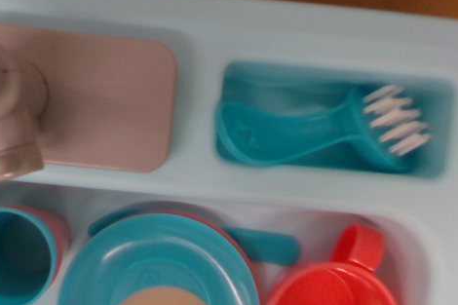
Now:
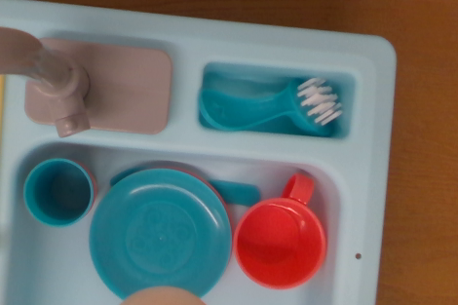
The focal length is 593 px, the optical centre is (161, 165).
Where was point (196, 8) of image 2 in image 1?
out of view
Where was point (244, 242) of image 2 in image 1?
out of view
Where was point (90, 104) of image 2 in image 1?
[48, 126]
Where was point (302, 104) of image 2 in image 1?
[372, 125]
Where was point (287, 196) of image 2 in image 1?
[346, 258]
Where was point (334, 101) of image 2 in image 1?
[417, 120]
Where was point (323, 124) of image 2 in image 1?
[401, 154]
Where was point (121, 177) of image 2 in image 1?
[104, 225]
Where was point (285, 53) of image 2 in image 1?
[349, 47]
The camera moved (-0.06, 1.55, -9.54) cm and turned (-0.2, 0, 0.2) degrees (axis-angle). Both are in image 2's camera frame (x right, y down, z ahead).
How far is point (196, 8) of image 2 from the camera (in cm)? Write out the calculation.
In image 1: out of view, so can't triangulate
Depth by eye ≈ 34.6 cm
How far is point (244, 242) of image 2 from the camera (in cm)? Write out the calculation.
In image 1: out of view, so can't triangulate
Depth by eye ≈ 32.0 cm
